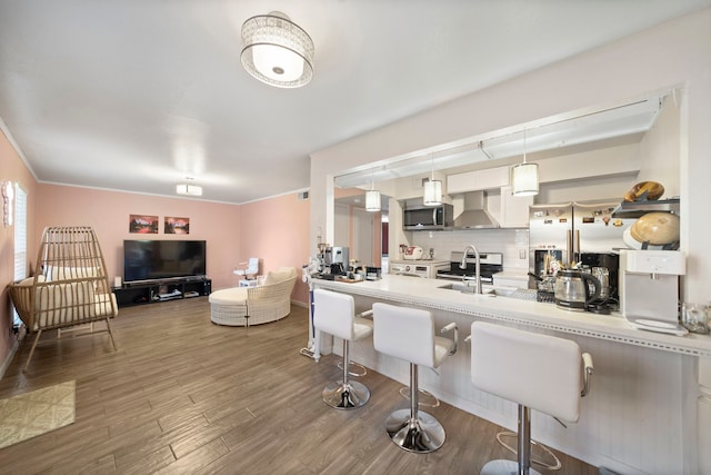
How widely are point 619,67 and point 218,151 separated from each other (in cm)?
380

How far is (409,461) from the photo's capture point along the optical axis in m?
1.64

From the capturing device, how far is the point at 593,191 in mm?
3592

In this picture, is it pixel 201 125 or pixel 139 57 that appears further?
pixel 201 125

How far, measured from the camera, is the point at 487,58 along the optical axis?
1655 mm

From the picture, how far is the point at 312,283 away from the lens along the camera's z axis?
3.02 metres

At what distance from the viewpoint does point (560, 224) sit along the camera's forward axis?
3.37m

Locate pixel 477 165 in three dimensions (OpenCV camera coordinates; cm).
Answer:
(196, -116, 423)

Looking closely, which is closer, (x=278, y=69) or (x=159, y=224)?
(x=278, y=69)

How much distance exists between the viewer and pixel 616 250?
5.64 ft

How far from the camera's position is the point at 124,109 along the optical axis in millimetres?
2305

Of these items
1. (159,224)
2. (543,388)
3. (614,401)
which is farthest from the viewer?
(159,224)

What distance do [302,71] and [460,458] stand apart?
8.26ft

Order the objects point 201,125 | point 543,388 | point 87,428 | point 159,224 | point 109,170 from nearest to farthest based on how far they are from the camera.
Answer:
point 543,388, point 87,428, point 201,125, point 109,170, point 159,224

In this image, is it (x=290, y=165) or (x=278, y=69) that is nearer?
(x=278, y=69)

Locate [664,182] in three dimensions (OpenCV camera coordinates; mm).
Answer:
(2272, -400, 1930)

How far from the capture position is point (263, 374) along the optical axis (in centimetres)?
270

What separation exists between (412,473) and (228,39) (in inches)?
108

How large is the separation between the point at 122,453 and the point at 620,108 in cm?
387

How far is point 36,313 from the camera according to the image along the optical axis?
2.80 meters

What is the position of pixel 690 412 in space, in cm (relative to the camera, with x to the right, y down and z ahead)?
(170, 89, 133)

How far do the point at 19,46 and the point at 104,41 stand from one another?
1.75 ft

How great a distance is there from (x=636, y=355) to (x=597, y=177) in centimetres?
291
